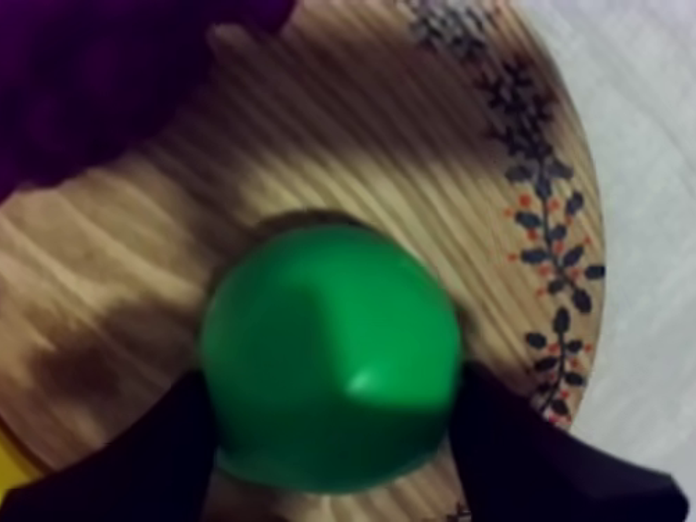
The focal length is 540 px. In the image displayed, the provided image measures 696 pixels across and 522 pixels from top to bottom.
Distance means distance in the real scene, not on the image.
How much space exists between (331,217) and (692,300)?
0.480 ft

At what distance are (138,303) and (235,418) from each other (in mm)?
68

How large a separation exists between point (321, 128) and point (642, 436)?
18.0cm

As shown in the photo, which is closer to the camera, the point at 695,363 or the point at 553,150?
the point at 553,150

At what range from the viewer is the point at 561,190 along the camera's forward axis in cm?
15.0

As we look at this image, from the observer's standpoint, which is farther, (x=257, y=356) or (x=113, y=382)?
(x=113, y=382)

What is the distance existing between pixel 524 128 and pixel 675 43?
0.080m

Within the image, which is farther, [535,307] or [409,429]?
[535,307]

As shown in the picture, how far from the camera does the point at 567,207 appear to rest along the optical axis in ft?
0.498

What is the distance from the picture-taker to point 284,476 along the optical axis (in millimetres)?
119

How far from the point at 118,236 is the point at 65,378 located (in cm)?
5.8

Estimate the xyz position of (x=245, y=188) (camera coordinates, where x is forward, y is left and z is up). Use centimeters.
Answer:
(15.7, 3.0, 2.2)

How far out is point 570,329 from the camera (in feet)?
0.539

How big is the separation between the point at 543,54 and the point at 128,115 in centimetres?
11.3

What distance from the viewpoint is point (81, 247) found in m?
0.158

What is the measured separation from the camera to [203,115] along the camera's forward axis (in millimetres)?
149

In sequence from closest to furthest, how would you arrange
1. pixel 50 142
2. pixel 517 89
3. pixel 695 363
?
pixel 50 142, pixel 517 89, pixel 695 363

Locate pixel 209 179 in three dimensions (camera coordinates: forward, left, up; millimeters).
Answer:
(155, 41, 24)

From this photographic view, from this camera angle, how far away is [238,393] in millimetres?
115

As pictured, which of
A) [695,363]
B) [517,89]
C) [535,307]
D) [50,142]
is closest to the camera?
[50,142]

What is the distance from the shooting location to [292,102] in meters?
0.148

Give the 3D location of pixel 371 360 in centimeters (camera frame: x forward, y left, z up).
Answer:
(11.2, -0.5, -2.1)

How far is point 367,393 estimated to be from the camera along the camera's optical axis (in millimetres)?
111
